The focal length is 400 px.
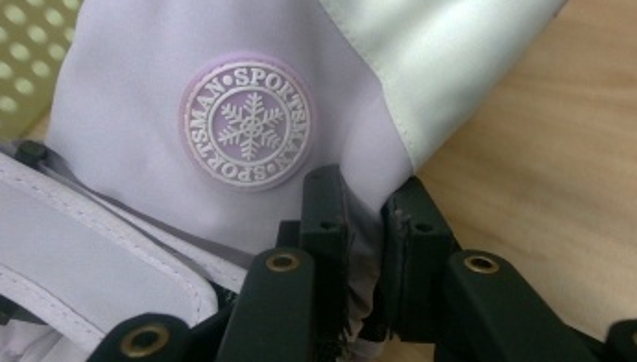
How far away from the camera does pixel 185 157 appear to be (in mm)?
93

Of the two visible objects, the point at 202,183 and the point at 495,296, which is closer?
the point at 495,296

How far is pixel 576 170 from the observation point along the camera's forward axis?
16.7 centimetres

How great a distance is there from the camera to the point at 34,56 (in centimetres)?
24.9

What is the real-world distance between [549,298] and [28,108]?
1.015ft

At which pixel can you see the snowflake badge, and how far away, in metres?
(246, 126), 0.091 metres

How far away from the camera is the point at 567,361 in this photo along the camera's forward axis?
4.9 cm

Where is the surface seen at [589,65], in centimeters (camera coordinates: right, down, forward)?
(12.7, -5.4, 18.7)

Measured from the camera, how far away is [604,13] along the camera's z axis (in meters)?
0.197

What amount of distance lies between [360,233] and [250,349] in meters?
0.054

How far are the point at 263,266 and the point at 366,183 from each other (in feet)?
0.121

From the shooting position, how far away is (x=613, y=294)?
5.68 inches

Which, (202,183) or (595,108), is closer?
(202,183)

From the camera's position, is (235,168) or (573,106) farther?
(573,106)

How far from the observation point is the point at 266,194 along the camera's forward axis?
10.0cm

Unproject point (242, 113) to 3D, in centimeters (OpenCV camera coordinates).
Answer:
(-1.7, -1.5, 9.0)

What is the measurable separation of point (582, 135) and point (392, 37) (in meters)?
0.129

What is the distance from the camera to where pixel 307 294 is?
0.209ft
